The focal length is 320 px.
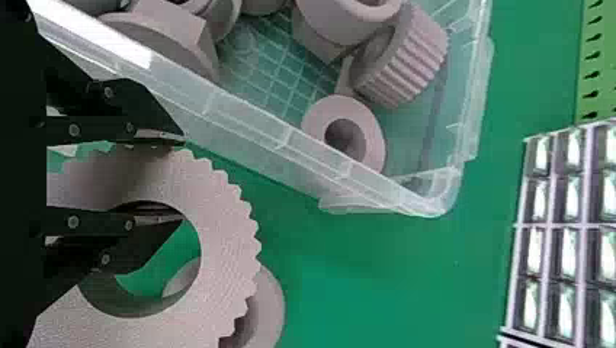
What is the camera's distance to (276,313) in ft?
0.860

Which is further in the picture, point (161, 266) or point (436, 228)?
point (436, 228)

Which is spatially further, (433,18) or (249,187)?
(433,18)

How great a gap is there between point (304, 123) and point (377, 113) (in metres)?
0.131

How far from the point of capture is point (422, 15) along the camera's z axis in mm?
315

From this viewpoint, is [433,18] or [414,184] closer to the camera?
[414,184]

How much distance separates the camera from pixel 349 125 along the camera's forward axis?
0.329 meters

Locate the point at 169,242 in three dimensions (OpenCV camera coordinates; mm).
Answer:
(-127, 60, 282)

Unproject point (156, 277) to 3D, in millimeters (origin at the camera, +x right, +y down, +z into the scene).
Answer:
(-134, 89, 273)

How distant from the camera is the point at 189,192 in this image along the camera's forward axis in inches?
5.95

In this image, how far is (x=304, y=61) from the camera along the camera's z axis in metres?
0.366

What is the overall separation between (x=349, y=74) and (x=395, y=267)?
24.8 centimetres

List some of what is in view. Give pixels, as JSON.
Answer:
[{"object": "large toothed gray ring", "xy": [225, 231]}]

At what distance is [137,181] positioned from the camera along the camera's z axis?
147mm

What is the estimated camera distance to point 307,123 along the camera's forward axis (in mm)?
299

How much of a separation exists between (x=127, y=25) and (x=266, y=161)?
13.8cm

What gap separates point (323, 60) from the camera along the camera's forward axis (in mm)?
363

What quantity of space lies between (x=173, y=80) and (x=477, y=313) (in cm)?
48.6
